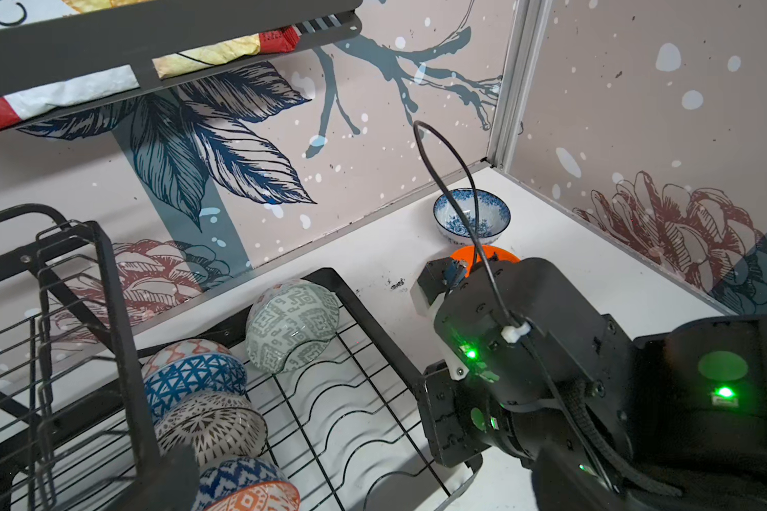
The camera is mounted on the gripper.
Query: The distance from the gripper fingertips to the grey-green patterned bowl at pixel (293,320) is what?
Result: The fingertips are 324 mm from the grey-green patterned bowl at pixel (293,320).
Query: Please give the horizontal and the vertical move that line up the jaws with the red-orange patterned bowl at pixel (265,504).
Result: The offset is 75 mm left and 197 mm down.
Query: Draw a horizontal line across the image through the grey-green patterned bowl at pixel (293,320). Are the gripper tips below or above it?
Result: The gripper tips appear below the grey-green patterned bowl at pixel (293,320) in the image.
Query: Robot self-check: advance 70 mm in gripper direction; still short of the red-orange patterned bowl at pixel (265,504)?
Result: yes
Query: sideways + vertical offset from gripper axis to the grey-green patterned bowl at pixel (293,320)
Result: To line the gripper up with the grey-green patterned bowl at pixel (293,320) in its own frame, it should move 80 mm left and 155 mm down.
